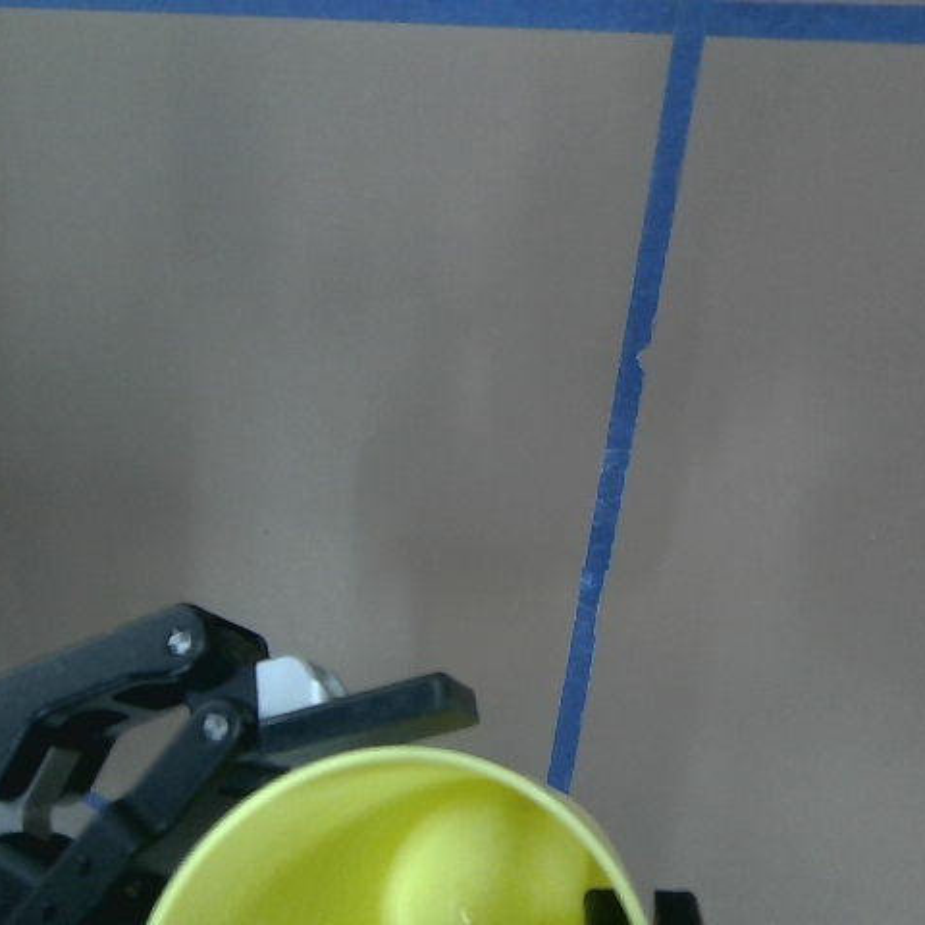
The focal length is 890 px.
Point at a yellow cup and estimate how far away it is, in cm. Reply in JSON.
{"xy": [403, 833], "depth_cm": 20.3}
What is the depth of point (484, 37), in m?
0.303
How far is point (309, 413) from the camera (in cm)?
36.2
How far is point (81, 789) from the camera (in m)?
0.197
